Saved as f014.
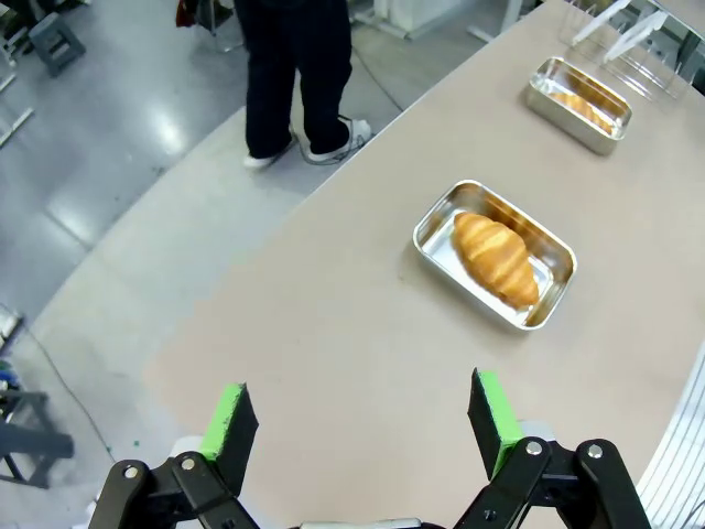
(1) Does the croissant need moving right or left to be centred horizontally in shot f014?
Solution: left
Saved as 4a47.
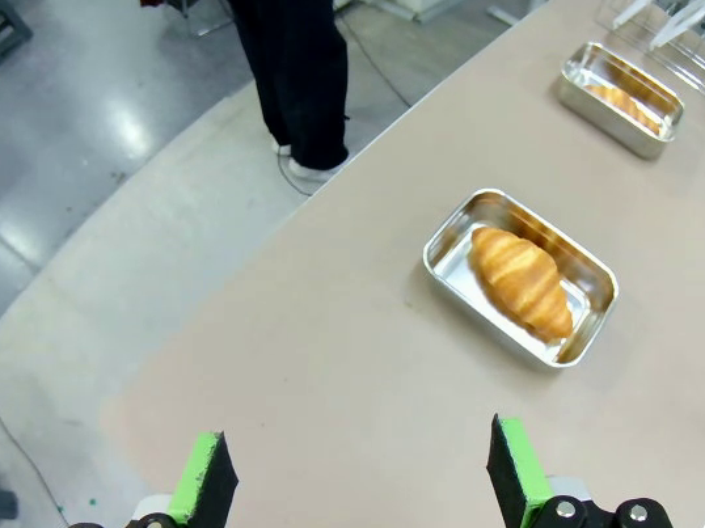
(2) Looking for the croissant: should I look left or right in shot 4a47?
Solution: right
